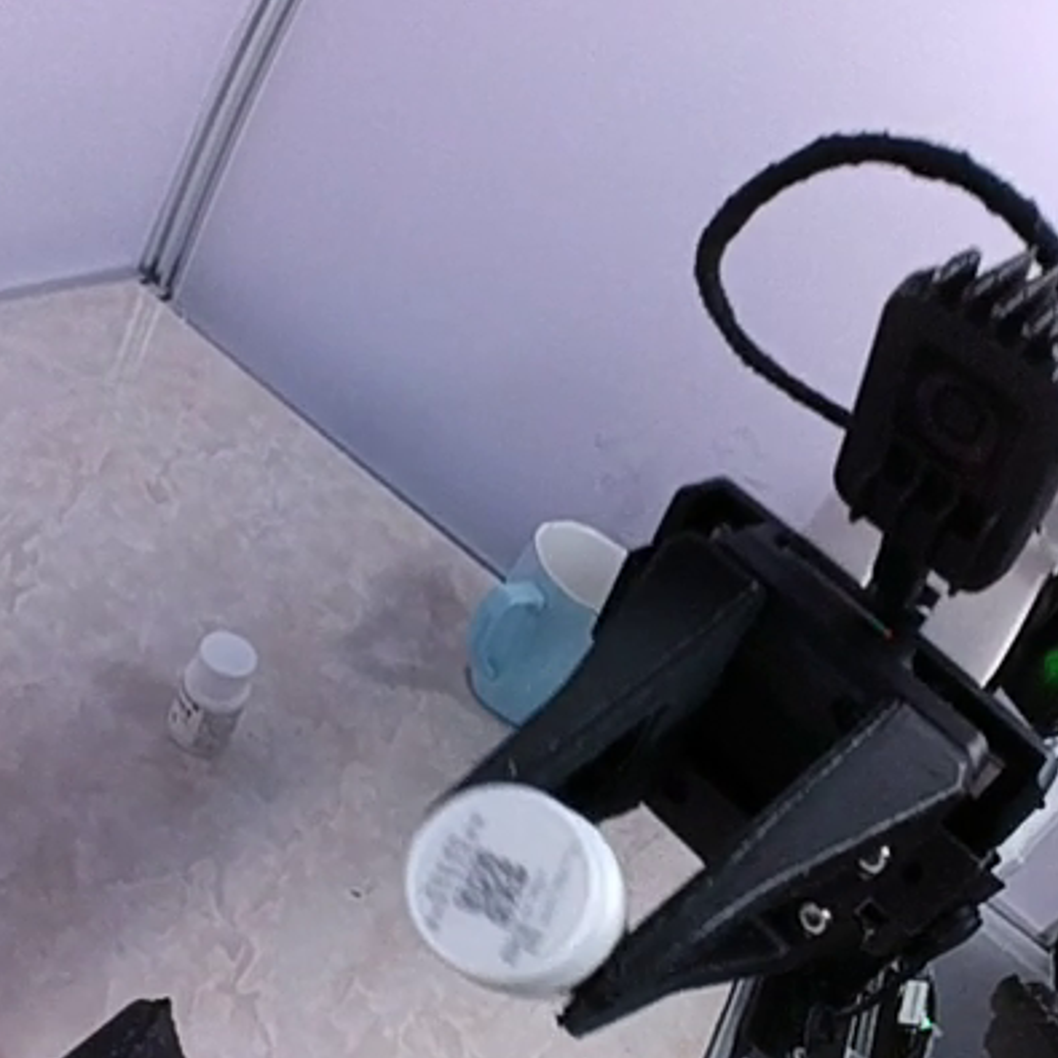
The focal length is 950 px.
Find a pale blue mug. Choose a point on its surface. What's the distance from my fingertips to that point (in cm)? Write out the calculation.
Where the fingertips would meet: pixel (588, 1056), depth ≈ 9.4 cm
Pale blue mug: pixel (529, 638), depth ≈ 53.8 cm
Ahead = object depth − fingertip depth = 53.8 − 9.4 = 44.4 cm
Right of the fingertips ≈ -2.8 cm
Down from the fingertips ≈ -2.2 cm
Straight-line distance = √(ahead² + right² + down²) = √(44.4² + (-2.8)² + (-2.2)²) = 44.5 cm
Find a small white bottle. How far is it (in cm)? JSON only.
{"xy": [212, 692], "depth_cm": 42.1}
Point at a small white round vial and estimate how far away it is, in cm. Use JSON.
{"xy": [515, 893], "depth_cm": 12.2}
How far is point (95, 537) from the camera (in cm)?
50.7
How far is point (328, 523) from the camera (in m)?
0.64
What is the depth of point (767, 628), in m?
0.18
